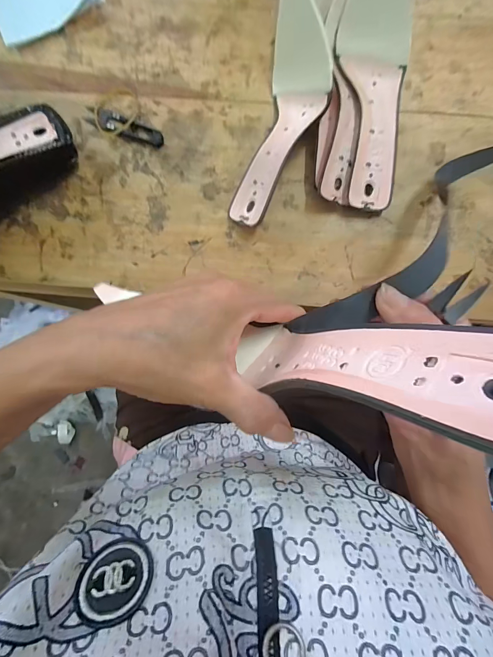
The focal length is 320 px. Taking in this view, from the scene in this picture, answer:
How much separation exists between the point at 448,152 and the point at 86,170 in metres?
0.43

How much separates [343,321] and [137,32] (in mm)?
440

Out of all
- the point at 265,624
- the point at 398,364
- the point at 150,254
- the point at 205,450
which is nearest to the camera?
the point at 398,364

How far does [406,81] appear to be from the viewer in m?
0.37

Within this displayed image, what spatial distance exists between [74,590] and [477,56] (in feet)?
2.01

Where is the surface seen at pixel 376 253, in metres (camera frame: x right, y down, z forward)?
(0.150, -0.086, 0.367)

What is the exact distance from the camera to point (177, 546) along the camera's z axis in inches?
6.93

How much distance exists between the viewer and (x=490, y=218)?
0.37 m

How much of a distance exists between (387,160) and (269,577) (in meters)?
0.39

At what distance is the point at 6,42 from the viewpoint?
385mm

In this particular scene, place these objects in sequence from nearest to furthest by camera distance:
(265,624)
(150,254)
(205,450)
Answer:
(265,624) < (205,450) < (150,254)

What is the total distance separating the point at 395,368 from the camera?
131mm

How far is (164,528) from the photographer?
0.18 metres

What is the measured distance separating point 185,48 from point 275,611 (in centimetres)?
53.6

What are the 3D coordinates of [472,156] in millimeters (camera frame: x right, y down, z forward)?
(262, -199, 370)

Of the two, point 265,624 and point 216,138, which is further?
point 216,138

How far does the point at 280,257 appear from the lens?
371 millimetres

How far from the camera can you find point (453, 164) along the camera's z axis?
371 millimetres

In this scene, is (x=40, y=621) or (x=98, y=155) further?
(x=98, y=155)

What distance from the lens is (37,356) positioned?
0.483ft

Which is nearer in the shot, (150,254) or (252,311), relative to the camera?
(252,311)

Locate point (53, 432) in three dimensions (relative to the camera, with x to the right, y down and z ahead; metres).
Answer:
(-0.598, 0.321, 0.988)

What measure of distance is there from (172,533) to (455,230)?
1.351ft
